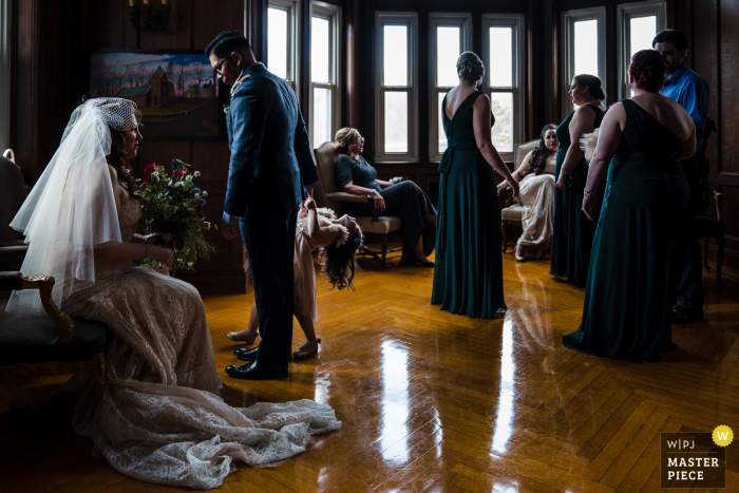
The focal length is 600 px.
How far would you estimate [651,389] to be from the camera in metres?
2.82

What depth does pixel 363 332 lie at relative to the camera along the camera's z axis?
3.81 meters

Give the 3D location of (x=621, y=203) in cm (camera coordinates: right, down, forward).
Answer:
(134, -23, 321)

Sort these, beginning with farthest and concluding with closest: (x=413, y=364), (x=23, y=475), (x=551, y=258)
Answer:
(x=551, y=258)
(x=413, y=364)
(x=23, y=475)

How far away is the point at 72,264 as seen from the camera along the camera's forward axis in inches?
91.1

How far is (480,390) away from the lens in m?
2.82

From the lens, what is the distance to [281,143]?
282 cm

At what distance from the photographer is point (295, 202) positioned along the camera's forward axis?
112 inches

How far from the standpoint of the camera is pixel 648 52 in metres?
3.14

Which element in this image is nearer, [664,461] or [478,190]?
[664,461]

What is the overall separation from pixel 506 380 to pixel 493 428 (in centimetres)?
57

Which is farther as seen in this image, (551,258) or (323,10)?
(323,10)

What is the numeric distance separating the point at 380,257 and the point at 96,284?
15.2 ft

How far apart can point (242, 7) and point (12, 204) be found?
2.39 metres

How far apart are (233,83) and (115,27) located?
231cm

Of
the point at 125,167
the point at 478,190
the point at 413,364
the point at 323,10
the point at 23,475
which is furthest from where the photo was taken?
the point at 323,10

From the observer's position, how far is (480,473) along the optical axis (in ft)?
6.68

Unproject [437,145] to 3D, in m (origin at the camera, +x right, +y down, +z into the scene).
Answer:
(0.89, -1.32, 7.87)

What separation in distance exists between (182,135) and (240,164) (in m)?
2.25

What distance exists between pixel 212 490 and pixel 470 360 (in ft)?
5.50

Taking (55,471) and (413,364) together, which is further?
(413,364)

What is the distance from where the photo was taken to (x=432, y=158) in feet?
25.7

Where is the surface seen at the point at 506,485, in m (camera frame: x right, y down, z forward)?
(0.44, 0.77, 1.96)
